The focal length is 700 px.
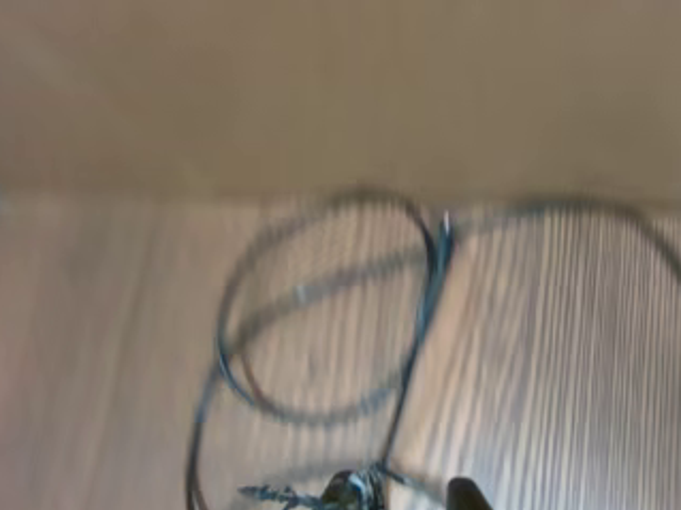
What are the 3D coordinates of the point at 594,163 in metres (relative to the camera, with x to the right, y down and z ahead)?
(0.136, -0.049, 0.357)

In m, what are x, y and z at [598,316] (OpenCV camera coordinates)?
(0.152, 0.036, 0.393)

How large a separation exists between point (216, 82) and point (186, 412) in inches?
8.95

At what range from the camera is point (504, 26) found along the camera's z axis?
26.0 cm

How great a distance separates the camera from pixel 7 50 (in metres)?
0.357

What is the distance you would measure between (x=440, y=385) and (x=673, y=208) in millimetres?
175

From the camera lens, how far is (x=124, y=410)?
0.486 metres

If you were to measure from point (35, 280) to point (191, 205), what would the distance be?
0.137 m

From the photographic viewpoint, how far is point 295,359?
0.453 m

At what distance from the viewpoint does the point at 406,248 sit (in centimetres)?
45.2

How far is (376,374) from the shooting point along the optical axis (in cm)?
43.0

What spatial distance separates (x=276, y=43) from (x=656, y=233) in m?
0.248

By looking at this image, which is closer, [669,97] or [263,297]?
[669,97]

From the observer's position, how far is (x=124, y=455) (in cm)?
47.4

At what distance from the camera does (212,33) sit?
30.5cm

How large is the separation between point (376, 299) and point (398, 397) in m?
0.065

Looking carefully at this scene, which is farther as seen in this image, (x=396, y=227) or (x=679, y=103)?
(x=396, y=227)

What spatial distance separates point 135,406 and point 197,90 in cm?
23.3

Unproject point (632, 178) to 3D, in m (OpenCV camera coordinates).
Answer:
(0.161, -0.042, 0.365)

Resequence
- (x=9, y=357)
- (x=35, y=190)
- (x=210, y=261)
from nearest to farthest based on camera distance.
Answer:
(x=210, y=261) → (x=9, y=357) → (x=35, y=190)

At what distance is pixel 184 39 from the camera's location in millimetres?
315

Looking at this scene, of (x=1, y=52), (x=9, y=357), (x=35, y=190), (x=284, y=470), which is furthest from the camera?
(x=35, y=190)

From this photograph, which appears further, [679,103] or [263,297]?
[263,297]
